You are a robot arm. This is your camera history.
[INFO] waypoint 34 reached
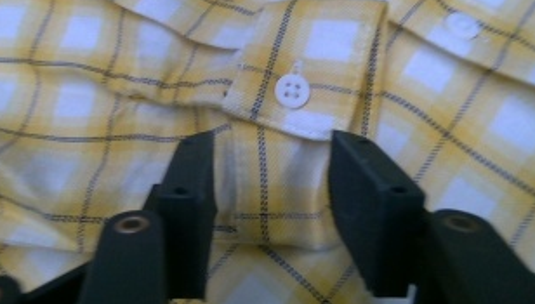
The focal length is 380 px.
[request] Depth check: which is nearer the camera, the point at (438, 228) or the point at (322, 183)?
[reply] The point at (438, 228)
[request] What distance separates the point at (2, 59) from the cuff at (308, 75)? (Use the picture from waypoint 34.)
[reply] 113 mm
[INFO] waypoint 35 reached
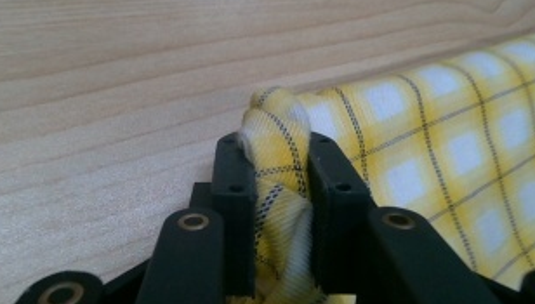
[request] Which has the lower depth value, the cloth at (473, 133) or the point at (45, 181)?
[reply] The point at (45, 181)
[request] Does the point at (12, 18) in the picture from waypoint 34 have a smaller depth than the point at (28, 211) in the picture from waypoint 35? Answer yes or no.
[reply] No
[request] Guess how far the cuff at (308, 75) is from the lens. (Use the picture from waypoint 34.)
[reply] 114 mm
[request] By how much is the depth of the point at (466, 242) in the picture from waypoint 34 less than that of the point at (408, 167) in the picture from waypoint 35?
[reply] 58 mm
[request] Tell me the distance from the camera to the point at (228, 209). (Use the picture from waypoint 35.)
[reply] 76 mm
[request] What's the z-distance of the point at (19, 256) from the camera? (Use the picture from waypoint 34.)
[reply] 120 mm
